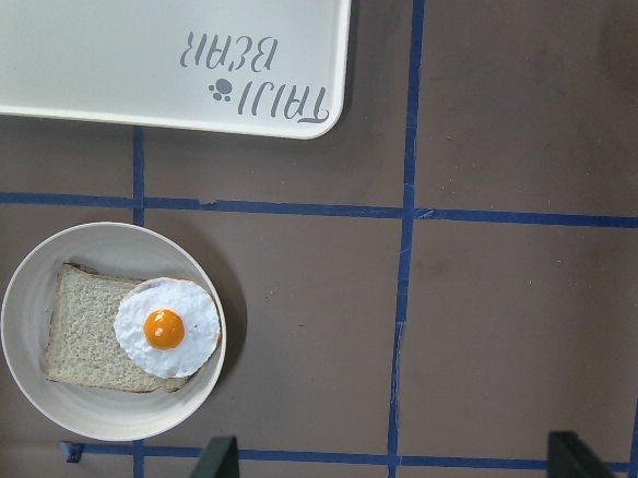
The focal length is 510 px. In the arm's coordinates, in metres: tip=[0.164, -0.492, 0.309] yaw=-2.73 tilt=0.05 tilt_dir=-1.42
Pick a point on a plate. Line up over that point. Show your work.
Plate: pixel (110, 243)
Going straight down, the gripper lands at: (361, 304)
Gap right in the image ≈ -0.222 m
Gap up in the image ≈ 0.061 m
Image right, in the arm's axes = (cos(yaw), sin(yaw)) = (cos(-2.73), sin(-2.73)) = (-0.916, -0.400)
Image up, in the arm's axes = (-sin(yaw), cos(yaw)) = (0.400, -0.916)
Move = gap right · image right + gap up · image up = -0.222 · (-0.916, -0.400) + 0.061 · (0.400, -0.916) = (0.228, 0.033) m
Goal = tip + move = (0.164, -0.492) + (0.228, 0.033) = (0.392, -0.459) m
Distance to move = √(0.228² + 0.033²) = 0.230 m
Lined up before moving (within 0.02 m)? 0.230 ≥ 0.02, so no
